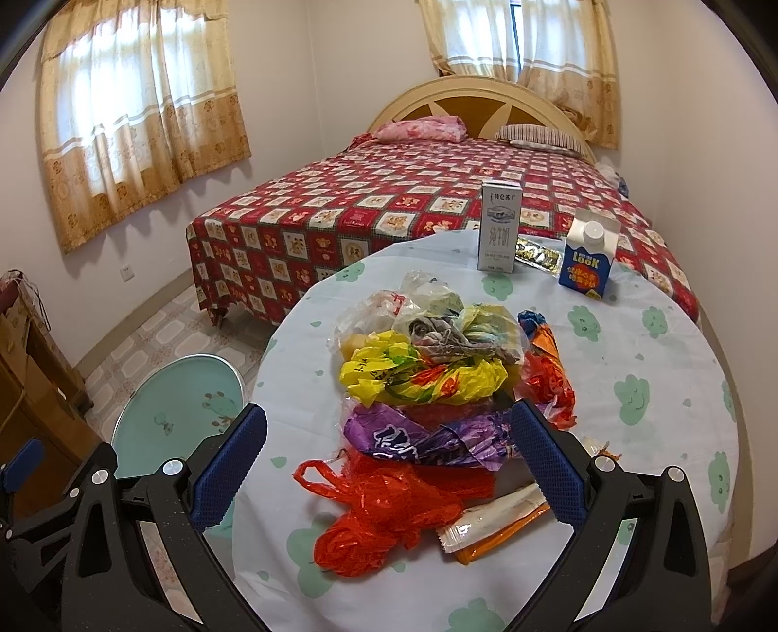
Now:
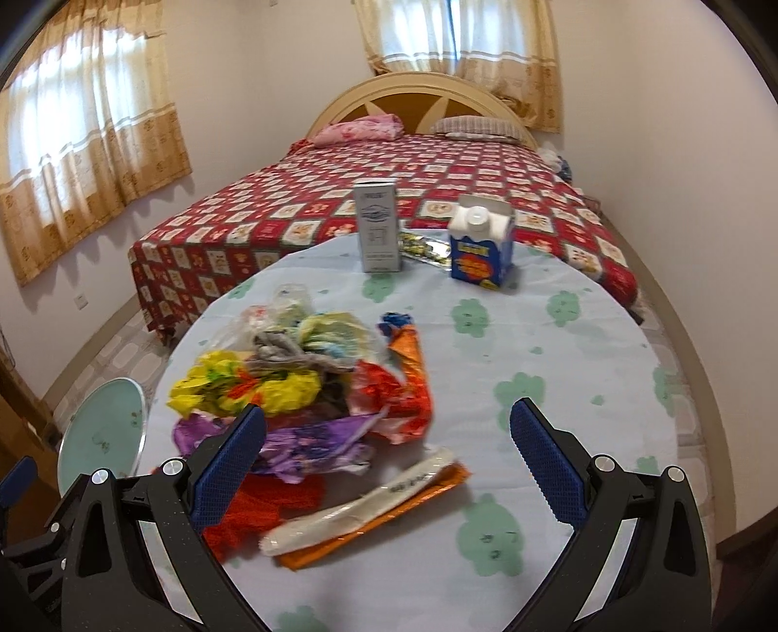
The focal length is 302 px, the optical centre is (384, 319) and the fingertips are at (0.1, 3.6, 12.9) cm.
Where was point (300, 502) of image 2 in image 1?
[480, 492]
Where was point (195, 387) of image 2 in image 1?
[377, 371]
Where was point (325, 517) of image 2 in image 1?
[507, 504]
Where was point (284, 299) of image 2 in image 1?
[436, 287]
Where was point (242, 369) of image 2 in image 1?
[421, 354]
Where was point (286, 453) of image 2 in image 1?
[488, 440]
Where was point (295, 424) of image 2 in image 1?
[478, 411]
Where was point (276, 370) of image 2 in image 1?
[468, 356]
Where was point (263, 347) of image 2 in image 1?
[431, 333]
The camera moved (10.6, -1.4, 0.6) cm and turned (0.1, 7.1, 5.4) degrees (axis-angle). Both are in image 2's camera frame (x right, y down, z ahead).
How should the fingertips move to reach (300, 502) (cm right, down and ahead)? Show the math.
Match in image 1: (480, 492)
Lens distortion: too large to triangulate
Depth by eye ≈ 16.3 cm
Right of the camera ≈ -5.4 cm
Down from the camera ≈ 11.9 cm
Offset = (right, down, depth) − fingertips = (-5.4, 11.9, 16.3) − (0.1, 3.6, 12.9) = (-5.5, 8.3, 3.4) cm
Between the fingers? no
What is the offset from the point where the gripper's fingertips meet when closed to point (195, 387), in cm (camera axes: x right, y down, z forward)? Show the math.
Match in image 1: (377, 371)
Lens distortion: too large to triangulate
Depth by eye ≈ 17.2 cm
Right of the camera ≈ -12.9 cm
Down from the camera ≈ 4.6 cm
Offset = (right, down, depth) − fingertips = (-12.9, 4.6, 17.2) − (0.1, 3.6, 12.9) = (-13.0, 1.0, 4.3) cm
Between the fingers? no
